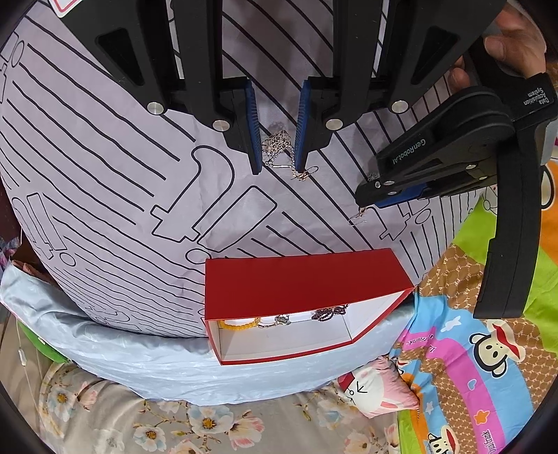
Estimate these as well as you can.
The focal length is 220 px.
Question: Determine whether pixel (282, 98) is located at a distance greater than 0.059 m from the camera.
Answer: yes

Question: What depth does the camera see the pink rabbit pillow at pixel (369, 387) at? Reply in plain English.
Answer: 0.67 m.

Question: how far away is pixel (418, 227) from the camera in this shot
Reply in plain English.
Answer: 0.24 m, roughly.

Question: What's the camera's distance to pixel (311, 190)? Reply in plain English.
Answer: Pixel (311, 190) sits about 0.18 m away.

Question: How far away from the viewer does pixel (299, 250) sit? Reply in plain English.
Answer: I'd estimate 0.22 m.

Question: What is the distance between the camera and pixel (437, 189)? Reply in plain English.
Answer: It's roughly 0.14 m from the lens.

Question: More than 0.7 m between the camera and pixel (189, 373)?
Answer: no

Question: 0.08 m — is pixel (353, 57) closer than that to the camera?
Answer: yes

